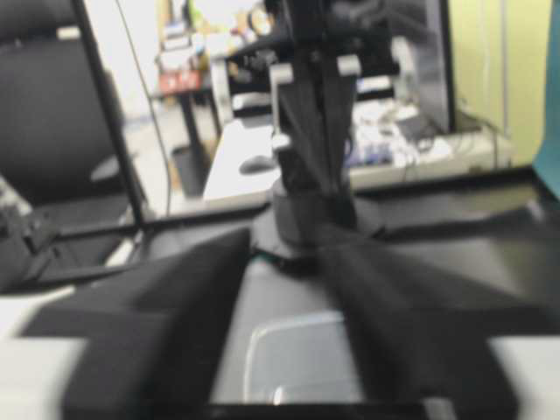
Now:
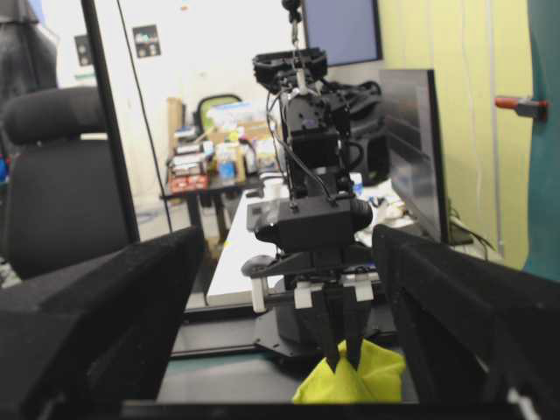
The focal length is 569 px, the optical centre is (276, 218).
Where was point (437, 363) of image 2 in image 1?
on the gripper
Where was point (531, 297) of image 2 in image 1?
on the gripper
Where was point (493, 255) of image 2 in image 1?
[502, 143]
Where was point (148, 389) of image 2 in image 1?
on the gripper
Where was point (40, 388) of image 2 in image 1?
on the gripper
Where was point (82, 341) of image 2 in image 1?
on the gripper
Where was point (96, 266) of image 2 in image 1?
on the gripper
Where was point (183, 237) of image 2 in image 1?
on the gripper
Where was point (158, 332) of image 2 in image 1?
on the gripper
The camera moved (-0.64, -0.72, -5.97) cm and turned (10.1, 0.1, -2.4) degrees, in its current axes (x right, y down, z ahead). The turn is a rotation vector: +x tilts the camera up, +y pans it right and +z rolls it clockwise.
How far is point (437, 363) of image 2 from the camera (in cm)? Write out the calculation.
Match in image 1: it moves with the camera, so can't triangulate
Estimated depth ≈ 11.9 cm
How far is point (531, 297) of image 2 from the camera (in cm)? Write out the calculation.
Match in image 1: it moves with the camera, so can't triangulate
Estimated depth ≈ 9.1 cm
